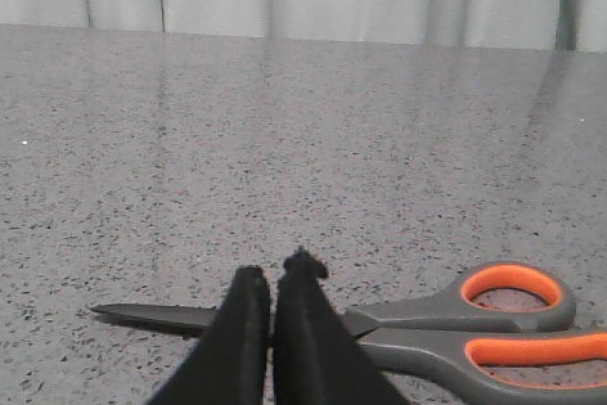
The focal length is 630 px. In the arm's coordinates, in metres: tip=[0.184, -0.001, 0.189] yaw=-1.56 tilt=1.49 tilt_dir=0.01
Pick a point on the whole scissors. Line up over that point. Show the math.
Whole scissors: at (467, 332)
Spot straight below the gripper: below the image
Offset right in the image ≈ 0.076 m
Offset up in the image ≈ 0.088 m
Image right, in the arm's axes = (cos(yaw), sin(yaw)) = (cos(-1.56), sin(-1.56)) = (0.011, -1.000)
Image up, in the arm's axes = (-sin(yaw), cos(yaw)) = (1.000, 0.011)
Move = offset right × image right + offset up × image up = 0.076 × (0.011, -1.000) + 0.088 × (1.000, 0.011) = (0.089, -0.075) m
Goal = tip + move = (0.184, -0.001) + (0.089, -0.075) = (0.273, -0.076) m
Length of the move = √(0.089² + (-0.075)²) = 0.116 m
Lined up before the move (within 0.02 m)? 0.116 ≥ 0.02, so no
